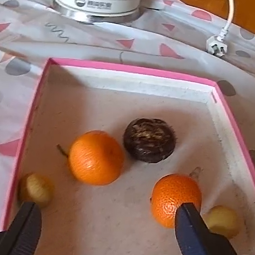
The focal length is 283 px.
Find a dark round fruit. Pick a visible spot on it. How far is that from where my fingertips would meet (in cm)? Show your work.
Where the fingertips would meet: pixel (106, 206), depth ≈ 13.1 cm
Dark round fruit: pixel (150, 139), depth ≈ 22.7 cm
Ahead = object depth - fingertip depth = 22.7 - 13.1 = 9.6 cm
Right of the fingertips ≈ 3.5 cm
Down from the fingertips ≈ -2.9 cm
Distance = sqrt(ahead^2 + right^2 + down^2) = sqrt(9.6^2 + 3.5^2 + (-2.9)^2) = 10.6 cm
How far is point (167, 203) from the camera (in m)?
0.18
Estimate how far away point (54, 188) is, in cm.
20.7
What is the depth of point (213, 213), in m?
0.19
